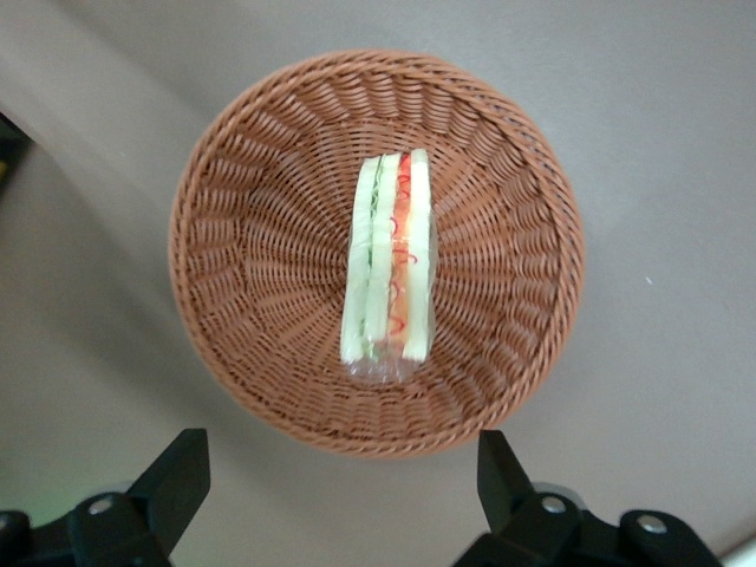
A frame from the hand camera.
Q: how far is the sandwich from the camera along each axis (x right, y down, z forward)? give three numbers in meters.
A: (0.005, -0.010, 0.272)
